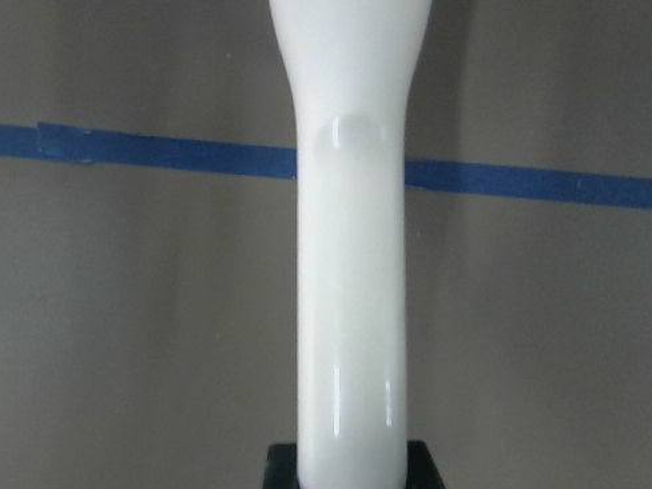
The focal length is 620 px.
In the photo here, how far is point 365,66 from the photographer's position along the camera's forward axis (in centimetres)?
13.5

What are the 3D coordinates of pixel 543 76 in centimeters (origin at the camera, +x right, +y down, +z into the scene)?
(6.7, -5.2, 19.3)

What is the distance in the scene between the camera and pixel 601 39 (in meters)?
0.19

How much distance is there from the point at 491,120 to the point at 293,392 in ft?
0.37

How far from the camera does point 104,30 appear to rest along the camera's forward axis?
0.18 m

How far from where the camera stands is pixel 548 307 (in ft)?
0.70

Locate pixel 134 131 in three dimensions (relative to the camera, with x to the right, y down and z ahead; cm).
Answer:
(-6.0, -3.5, 19.3)

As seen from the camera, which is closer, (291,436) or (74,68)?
(74,68)

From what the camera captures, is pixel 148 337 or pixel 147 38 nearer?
pixel 147 38

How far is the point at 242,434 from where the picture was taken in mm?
221

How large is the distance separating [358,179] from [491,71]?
0.269 feet

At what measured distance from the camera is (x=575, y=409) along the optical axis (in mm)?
222

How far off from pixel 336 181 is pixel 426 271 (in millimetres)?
83

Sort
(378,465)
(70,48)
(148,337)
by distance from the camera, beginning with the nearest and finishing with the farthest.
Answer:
(378,465)
(70,48)
(148,337)

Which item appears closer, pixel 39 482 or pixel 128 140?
pixel 128 140

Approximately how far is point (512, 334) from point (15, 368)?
0.17 m

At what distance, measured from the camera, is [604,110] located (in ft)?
0.64

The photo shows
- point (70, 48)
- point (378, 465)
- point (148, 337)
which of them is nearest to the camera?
point (378, 465)

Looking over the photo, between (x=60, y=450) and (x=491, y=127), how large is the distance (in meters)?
0.19

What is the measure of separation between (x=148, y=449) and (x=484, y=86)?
17.0cm

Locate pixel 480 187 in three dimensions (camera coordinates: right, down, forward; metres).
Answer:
(0.050, -0.018, 0.201)

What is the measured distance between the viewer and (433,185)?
20.0cm

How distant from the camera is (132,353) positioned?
0.21 m
